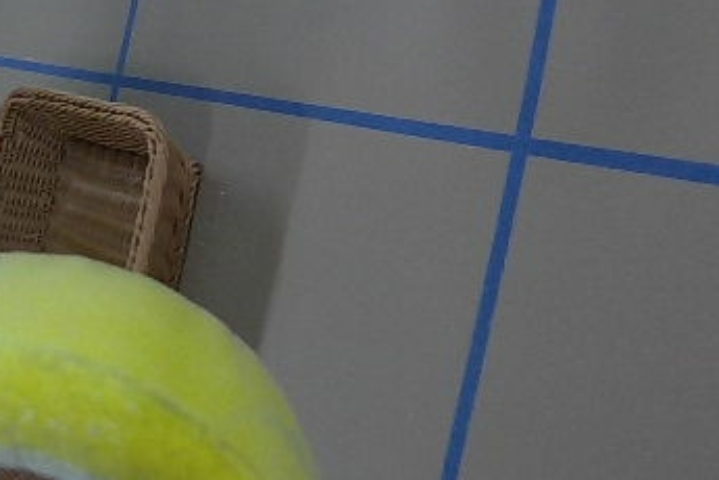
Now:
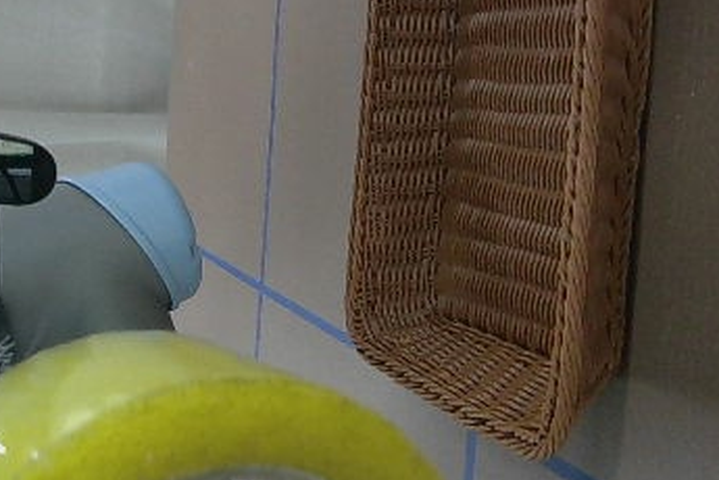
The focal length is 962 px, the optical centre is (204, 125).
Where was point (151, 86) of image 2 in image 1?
out of view
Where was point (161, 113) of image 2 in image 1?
out of view
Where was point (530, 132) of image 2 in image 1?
hidden
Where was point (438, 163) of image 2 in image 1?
hidden
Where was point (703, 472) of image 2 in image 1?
out of view
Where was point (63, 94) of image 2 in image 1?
out of view
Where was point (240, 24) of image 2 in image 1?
out of view
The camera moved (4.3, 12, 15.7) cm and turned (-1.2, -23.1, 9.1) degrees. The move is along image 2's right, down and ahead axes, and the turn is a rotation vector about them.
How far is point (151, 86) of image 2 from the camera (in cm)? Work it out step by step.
In image 1: out of view, so can't triangulate
Depth ≈ 202.9 cm
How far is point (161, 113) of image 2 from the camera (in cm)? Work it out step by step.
In image 1: out of view, so can't triangulate
Depth ≈ 203.9 cm
